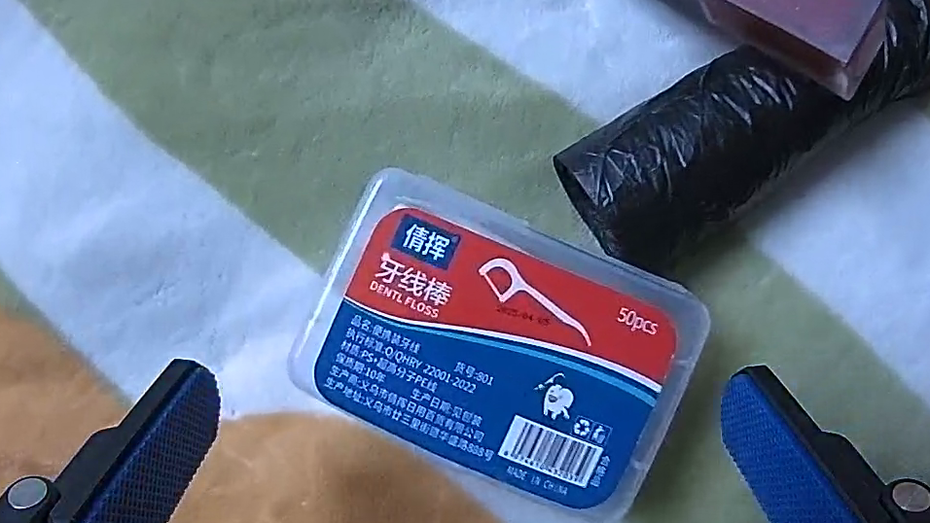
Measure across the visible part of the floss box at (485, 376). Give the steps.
Physical size ≈ 4.9 cm
Edge pixels: (447, 462), (547, 237)
Apparent size = sqrt((547 - 447)^2 + (462 - 237)^2) = 246 px
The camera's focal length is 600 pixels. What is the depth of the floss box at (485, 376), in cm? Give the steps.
Depth = focal length * physical size / apparent size = 600 * 4.9 / 246 = 12.0 cm
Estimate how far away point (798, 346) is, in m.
0.129
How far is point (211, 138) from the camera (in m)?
0.145
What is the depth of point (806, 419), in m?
0.084
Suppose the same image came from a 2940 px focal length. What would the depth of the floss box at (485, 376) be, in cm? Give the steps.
Depth = focal length * physical size / apparent size = 2940 * 4.9 / 246 = 58.6 cm
